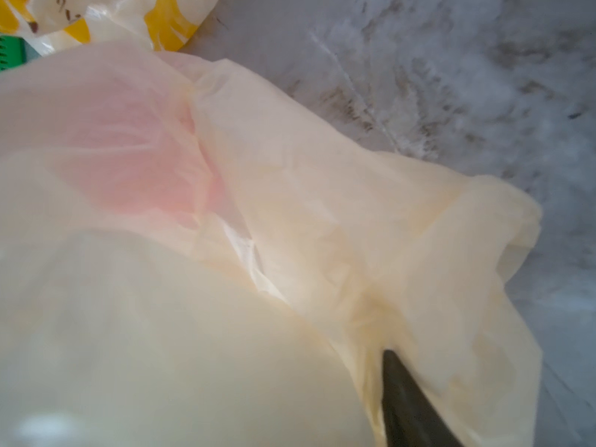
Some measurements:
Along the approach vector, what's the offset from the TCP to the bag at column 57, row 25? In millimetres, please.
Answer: 112 millimetres.
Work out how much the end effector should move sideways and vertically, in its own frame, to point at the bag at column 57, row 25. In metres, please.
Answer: Left by 0.156 metres; up by 0.118 metres.
